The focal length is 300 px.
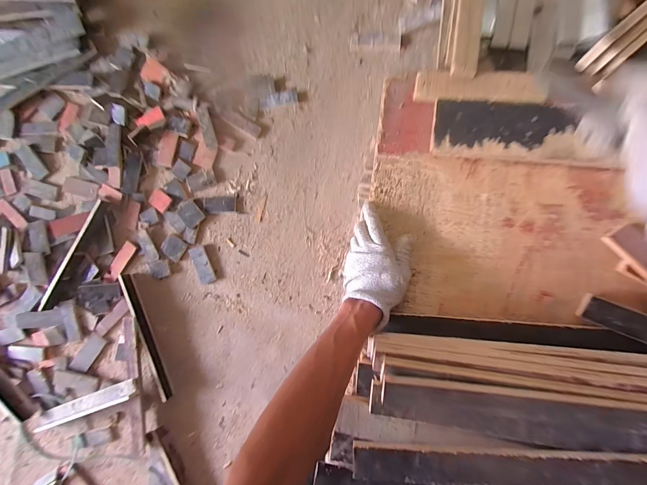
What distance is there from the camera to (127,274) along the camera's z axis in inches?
49.95

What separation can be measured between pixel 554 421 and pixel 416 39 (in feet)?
4.149

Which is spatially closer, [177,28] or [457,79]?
[457,79]

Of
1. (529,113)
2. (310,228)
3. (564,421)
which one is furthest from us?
(310,228)

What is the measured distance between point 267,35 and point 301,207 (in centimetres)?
71.9

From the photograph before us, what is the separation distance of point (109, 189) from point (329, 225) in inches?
37.57

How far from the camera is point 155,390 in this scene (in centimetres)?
124.7

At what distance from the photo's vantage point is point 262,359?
3.953 ft

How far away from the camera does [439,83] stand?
18.90 inches

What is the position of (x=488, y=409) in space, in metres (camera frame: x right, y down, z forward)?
(0.232, 0.236, 0.422)

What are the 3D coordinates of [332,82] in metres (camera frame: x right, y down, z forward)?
(0.035, -0.634, 1.191)

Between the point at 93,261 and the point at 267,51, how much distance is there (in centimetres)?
116.4

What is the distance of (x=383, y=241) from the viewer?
48.2 cm

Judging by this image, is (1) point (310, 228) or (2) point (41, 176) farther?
(2) point (41, 176)

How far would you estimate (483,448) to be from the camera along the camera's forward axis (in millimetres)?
428

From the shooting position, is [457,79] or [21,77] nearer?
[457,79]

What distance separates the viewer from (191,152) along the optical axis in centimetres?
124.3

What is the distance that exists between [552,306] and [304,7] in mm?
1351

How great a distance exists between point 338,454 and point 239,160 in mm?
1083

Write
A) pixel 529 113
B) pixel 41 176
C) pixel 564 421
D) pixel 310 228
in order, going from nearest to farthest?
pixel 564 421 → pixel 529 113 → pixel 310 228 → pixel 41 176

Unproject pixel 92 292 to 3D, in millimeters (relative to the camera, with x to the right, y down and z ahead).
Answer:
(-963, 208, 1251)

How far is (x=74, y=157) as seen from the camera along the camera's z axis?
1.309 metres

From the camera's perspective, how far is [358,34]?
119.1 cm
